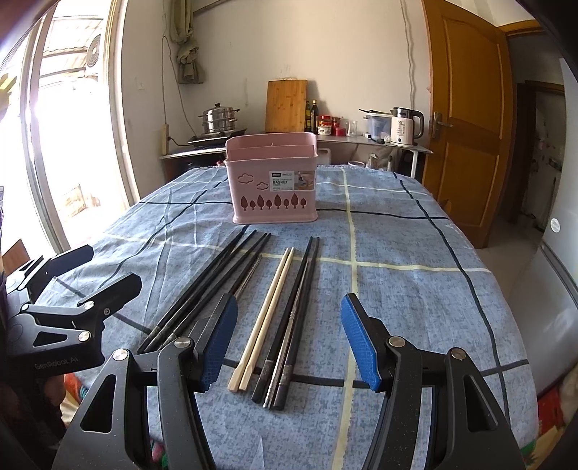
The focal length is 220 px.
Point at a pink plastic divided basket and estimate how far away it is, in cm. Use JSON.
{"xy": [270, 169], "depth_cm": 32.5}
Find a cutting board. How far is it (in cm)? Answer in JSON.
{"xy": [285, 95], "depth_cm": 139.6}
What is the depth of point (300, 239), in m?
0.323
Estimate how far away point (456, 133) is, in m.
1.007
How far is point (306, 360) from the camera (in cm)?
16.7
